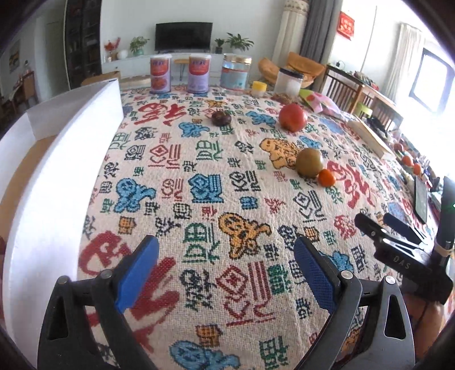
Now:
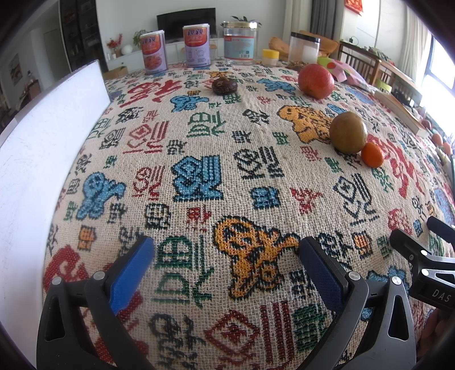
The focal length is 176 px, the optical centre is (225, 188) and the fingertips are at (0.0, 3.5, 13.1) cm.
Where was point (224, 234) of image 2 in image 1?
[225, 222]
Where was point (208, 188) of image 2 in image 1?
[213, 195]
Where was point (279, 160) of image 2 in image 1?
[258, 180]
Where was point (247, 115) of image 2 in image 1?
[237, 146]
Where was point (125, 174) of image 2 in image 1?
[153, 182]
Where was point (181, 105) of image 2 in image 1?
[188, 131]
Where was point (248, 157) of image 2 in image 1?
[238, 177]
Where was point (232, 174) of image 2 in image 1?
[228, 188]
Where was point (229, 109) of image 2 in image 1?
[225, 139]
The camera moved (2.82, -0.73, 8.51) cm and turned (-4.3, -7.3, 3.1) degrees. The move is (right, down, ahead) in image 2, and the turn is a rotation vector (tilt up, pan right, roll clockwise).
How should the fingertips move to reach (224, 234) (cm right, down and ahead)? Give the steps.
Match in image 1: (225, 222)
Lens distortion: small
Corrected for the turn = (225, 222) rotated by (4.3, 7.3, -3.1) degrees = (249, 208)
Shift in y = 208 - 234 = -26 px
Pixels from centre = 208 - 188 = 20 px
Depth = (focal length * move down - pixels from centre * move ahead) / shift = (176 * (-0.73) - 20 * 8.51) / (-26) = (-128.48 - 170.2) / (-26) = -298.68 / (-26) = 11.5 cm
Right of the camera = (x - centre x) * depth / focal length = (224 - 225) * 11.5 / 176 = -0.1 cm
Down from the camera = (y - centre y) * depth / focal length = (234 - 188) * 11.5 / 176 = 3.0 cm
Offset = (right, down, depth) - fingertips = (-0.1, 3.0, 11.5) - (0.0, 3.5, 13.1) = (-0.1, -0.5, -1.6) cm
If I closed now, would that point be between the fingertips? yes
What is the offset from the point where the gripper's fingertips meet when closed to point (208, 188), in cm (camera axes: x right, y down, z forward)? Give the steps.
Match in image 1: (213, 195)
Lens distortion: too large to triangulate
Depth ≈ 14.0 cm
Right of the camera = (x - centre x) * depth / focal length = (208 - 225) * 14.0 / 176 = -1.4 cm
Down from the camera = (y - centre y) * depth / focal length = (188 - 188) * 14.0 / 176 = 0.0 cm
Offset = (right, down, depth) - fingertips = (-1.4, 0.0, 14.0) - (0.0, 3.5, 13.1) = (-1.4, -3.5, 0.9) cm
If I closed now, would that point be between the fingertips? no
